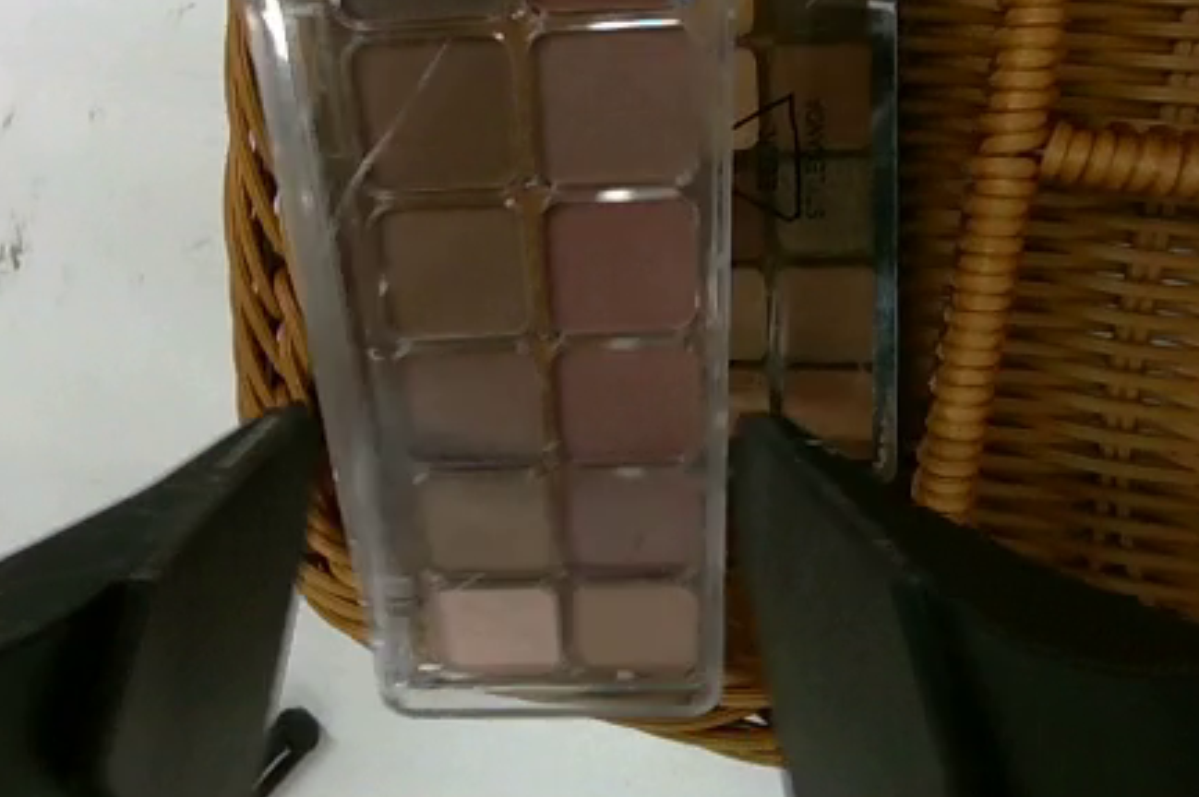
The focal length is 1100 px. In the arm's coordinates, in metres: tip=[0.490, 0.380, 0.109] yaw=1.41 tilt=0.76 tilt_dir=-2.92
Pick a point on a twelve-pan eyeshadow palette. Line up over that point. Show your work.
Twelve-pan eyeshadow palette: at (524, 258)
Where the gripper would land: (528, 426)
Gap right in the picture ≈ 0.002 m
Gap up in the picture ≈ 0.025 m
Picture right, in the arm's axes = (cos(yaw), sin(yaw)) = (cos(1.41), sin(1.41)) = (0.160, 0.987)
Picture up, in the arm's axes = (-sin(yaw), cos(yaw)) = (-0.987, 0.160)
Move = gap right × picture right + gap up × picture up = 0.002 × (0.160, 0.987) + 0.025 × (-0.987, 0.160) = (-0.024, 0.006) m
Target = tip + move = (0.490, 0.380) + (-0.024, 0.006) = (0.466, 0.386) m
Length of the move = √((-0.024)² + 0.006²) = 0.025 m
Already lined up (within 0.02 m)? 0.025 ≥ 0.02, so no
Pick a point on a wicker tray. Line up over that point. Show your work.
Wicker tray: at (1194, 424)
Where the gripper would land: (528, 426)
Gap right in the picture ≈ 0.100 m
Gap up in the picture ≈ -0.016 m
Picture right, in the arm's axes = (cos(yaw), sin(yaw)) = (cos(1.41), sin(1.41)) = (0.160, 0.987)
Picture up, in the arm's axes = (-sin(yaw), cos(yaw)) = (-0.987, 0.160)
Move = gap right × picture right + gap up × picture up = 0.100 × (0.160, 0.987) + (-0.016) × (-0.987, 0.160) = (0.032, 0.096) m
Target = tip + move = (0.490, 0.380) + (0.032, 0.096) = (0.522, 0.476) m
Length of the move = √(0.032² + 0.096²) = 0.101 m
Already lined up (within 0.02 m)? 0.101 ≥ 0.02, so no
